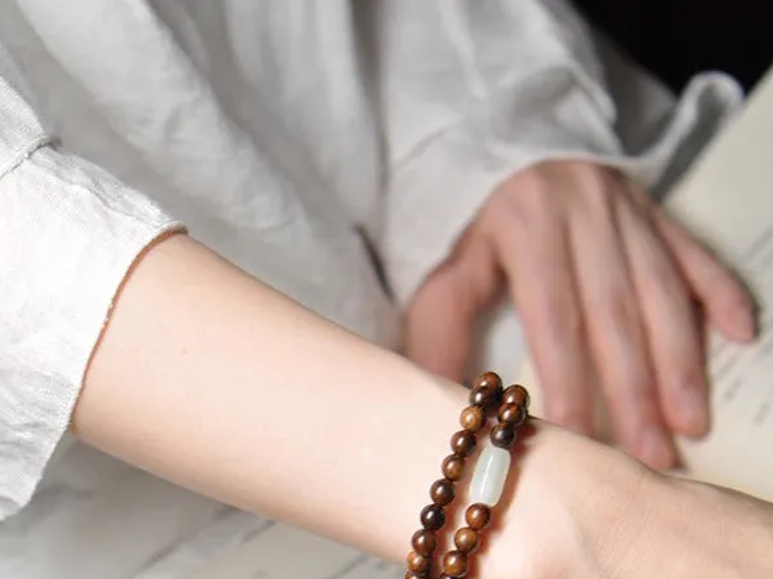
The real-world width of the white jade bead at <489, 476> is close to 8 mm.
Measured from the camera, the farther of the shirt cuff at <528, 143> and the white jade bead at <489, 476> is the shirt cuff.
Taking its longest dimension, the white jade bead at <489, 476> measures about 15 mm.
